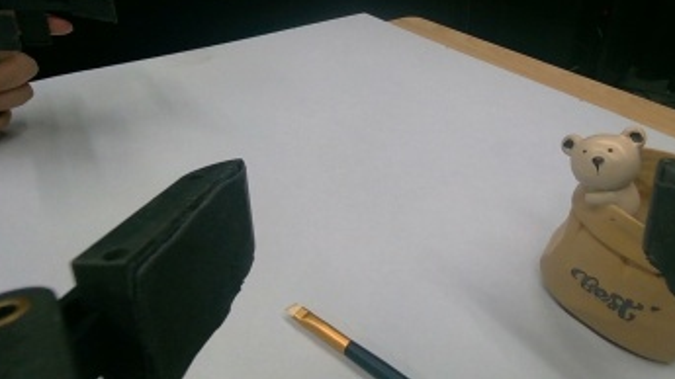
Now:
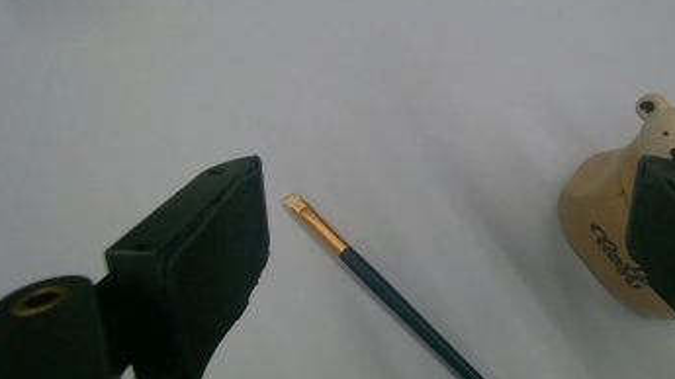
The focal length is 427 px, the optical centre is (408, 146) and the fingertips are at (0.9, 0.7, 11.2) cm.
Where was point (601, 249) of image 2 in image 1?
[586, 291]
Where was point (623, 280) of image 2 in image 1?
[616, 316]
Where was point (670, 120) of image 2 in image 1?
[585, 144]
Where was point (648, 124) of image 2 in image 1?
[573, 154]
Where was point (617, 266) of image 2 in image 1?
[605, 302]
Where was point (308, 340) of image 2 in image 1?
out of view
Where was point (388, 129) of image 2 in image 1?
[375, 242]
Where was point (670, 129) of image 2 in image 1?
[587, 148]
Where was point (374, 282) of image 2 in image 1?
[378, 370]
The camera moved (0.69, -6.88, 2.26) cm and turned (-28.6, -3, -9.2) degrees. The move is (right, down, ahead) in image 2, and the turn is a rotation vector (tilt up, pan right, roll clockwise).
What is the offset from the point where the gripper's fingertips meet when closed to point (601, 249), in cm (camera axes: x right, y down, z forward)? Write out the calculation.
In image 1: (586, 291)
Lens distortion: small
With the camera's turn undone = (586, 291) rotated by (28.6, 3, 9.2) degrees = (595, 101)
Parallax in y = 101 - 249 = -148 px
Pixels from centre = 101 - 146 = -45 px
Depth = (focal length * move down - pixels from centre * move ahead) / parallax = (427 * (-6.88) - (-45) * 2.26) / (-148) = (-2937.76 - (-101.7)) / (-148) = -2836.06 / (-148) = 19.2 cm
Right of the camera = (x - centre x) * depth / focal length = (601 - 408) * 19.2 / 427 = 8.7 cm
Down from the camera = (y - centre y) * depth / focal length = (249 - 146) * 19.2 / 427 = 4.6 cm
Offset = (right, down, depth) - fingertips = (8.7, 4.6, 19.2) - (0.9, 0.7, 11.2) = (7.8, 3.9, 8.0) cm
Between the fingers? no
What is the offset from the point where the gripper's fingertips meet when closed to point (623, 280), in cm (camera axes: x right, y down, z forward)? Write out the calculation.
In image 1: (616, 316)
Lens distortion: small
With the camera's turn undone = (616, 316) rotated by (28.6, 3, 9.2) degrees = (614, 127)
Parallax in y = 127 - 280 = -153 px
Pixels from centre = 127 - 146 = -19 px
Depth = (focal length * move down - pixels from centre * move ahead) / parallax = (427 * (-6.88) - (-19) * 2.26) / (-153) = (-2937.76 - (-42.94)) / (-153) = -2894.82 / (-153) = 18.9 cm
Right of the camera = (x - centre x) * depth / focal length = (623 - 408) * 18.9 / 427 = 9.5 cm
Down from the camera = (y - centre y) * depth / focal length = (280 - 146) * 18.9 / 427 = 5.9 cm
Offset = (right, down, depth) - fingertips = (9.5, 5.9, 18.9) - (0.9, 0.7, 11.2) = (8.6, 5.2, 7.7) cm
Between the fingers? no
